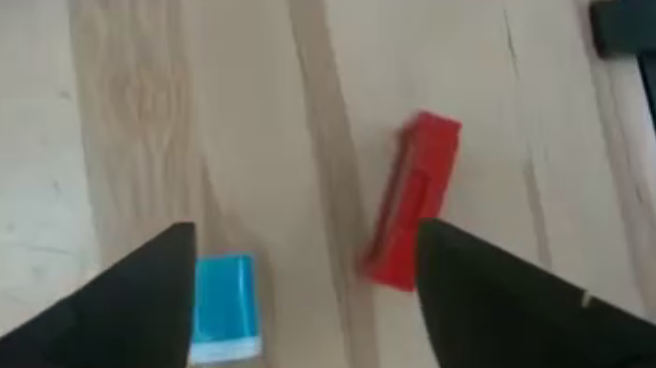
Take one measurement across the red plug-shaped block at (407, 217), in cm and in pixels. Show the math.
Physical size ≈ 6.1 cm
Opposite edges: (388, 286), (436, 116)
Apparent size = √((436 - 388)² + (286 - 116)²) = 177 px
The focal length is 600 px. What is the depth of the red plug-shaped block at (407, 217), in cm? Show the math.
Distance = focal length × physical size / apparent size = 600 × 6.1 / 177 = 20.7 cm
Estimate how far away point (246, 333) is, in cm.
20.4
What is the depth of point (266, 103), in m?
0.25
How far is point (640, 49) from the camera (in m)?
0.25
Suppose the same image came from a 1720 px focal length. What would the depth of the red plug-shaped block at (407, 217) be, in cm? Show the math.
Distance = focal length × physical size / apparent size = 1720 × 6.1 / 177 = 59.3 cm
